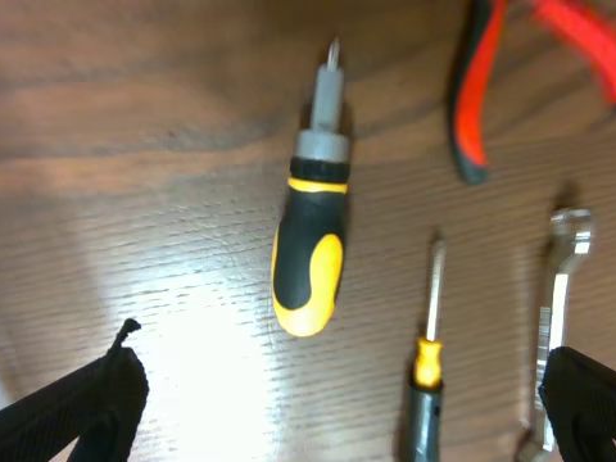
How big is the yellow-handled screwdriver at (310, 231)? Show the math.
Physical size ≈ 12.3 cm
Edge pixels: (296, 335), (338, 42)
Apparent size = sqrt((338 - 296)^2 + (335 - 42)^2) = 296 px
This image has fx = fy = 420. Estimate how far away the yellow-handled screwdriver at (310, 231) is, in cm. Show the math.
Depth = focal length * physical size / apparent size = 420 * 12.3 / 296 = 17.5 cm
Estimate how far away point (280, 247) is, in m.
0.169
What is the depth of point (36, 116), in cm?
16.5
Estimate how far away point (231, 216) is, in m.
0.185
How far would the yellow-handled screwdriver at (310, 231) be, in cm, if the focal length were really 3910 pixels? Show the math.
Depth = focal length * physical size / apparent size = 3910 * 12.3 / 296 = 162.5 cm
